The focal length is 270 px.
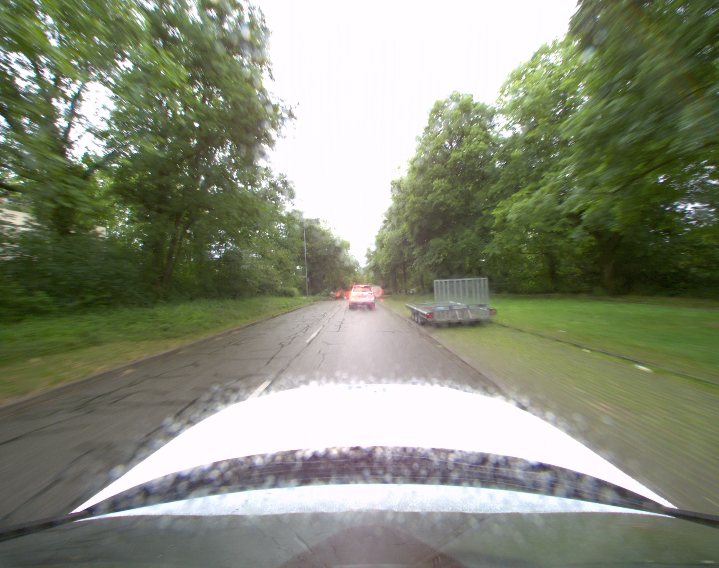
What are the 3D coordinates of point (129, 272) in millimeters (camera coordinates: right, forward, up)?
(-10038, 11473, 418)

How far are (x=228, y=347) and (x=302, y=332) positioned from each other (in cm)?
228

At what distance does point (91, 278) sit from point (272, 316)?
755 cm

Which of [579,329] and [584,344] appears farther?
[579,329]

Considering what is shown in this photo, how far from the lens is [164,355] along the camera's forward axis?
22.2 feet

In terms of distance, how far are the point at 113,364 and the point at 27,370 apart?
1149 mm

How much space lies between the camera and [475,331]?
8009mm

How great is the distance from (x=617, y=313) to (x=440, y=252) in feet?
37.5

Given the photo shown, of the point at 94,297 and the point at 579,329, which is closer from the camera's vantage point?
the point at 579,329

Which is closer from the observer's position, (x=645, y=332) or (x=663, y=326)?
(x=645, y=332)

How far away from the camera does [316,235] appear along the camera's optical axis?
46.0m

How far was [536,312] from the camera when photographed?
1028cm

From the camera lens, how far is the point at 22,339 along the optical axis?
600 centimetres

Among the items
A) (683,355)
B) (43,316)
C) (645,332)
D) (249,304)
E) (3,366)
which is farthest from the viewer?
(249,304)

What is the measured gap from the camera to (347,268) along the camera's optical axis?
2038 inches

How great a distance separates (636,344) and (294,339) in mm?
7798

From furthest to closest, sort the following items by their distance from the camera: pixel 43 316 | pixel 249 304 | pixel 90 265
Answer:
1. pixel 249 304
2. pixel 90 265
3. pixel 43 316

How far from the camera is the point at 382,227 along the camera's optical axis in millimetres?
36506

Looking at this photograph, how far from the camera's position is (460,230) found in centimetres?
1978

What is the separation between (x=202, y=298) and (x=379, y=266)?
17.2m

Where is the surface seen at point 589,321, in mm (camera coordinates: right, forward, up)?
(6421, 7698, -1102)

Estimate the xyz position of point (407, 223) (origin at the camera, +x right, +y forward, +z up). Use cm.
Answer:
(339, 2118, 456)

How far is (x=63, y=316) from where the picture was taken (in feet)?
28.2
